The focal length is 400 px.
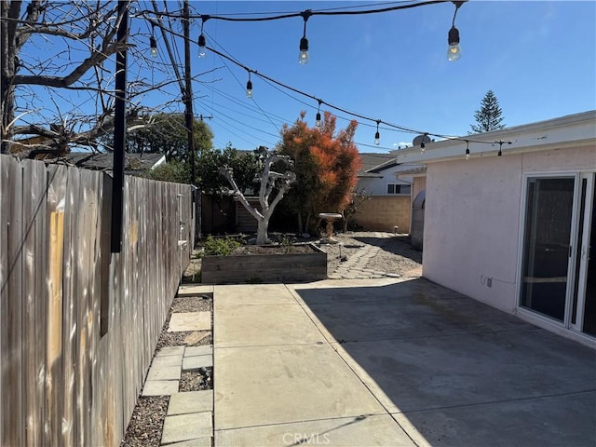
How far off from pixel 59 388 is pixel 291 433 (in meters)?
1.76

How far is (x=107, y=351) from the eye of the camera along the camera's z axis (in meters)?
2.37

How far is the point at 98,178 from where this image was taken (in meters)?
2.14

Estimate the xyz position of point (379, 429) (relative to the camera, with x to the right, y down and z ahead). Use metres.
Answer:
(0.59, 1.50, 2.94)

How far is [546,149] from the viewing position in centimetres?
530

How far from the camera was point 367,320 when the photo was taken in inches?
217

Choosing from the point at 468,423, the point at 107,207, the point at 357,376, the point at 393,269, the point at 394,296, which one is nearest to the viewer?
the point at 107,207

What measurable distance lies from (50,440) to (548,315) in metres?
5.74

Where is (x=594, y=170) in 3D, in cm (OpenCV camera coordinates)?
(342, -61, 466)

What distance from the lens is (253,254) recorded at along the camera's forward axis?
7.92 metres

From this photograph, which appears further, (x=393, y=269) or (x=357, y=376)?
(x=393, y=269)

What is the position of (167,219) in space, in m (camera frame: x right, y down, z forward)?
(-1.72, -0.06, 5.32)

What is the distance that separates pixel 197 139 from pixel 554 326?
73.1 ft

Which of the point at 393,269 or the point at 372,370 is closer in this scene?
the point at 372,370

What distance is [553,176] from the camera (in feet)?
17.3

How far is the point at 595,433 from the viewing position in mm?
2928

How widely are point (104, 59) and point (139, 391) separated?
8.46 feet

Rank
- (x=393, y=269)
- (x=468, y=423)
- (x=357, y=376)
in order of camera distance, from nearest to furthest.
(x=468, y=423), (x=357, y=376), (x=393, y=269)

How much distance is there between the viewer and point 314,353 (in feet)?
14.3

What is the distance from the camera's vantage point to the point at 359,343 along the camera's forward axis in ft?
15.4

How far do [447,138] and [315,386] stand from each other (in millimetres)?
4743

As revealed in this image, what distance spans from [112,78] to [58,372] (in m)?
2.00

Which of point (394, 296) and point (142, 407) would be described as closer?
point (142, 407)
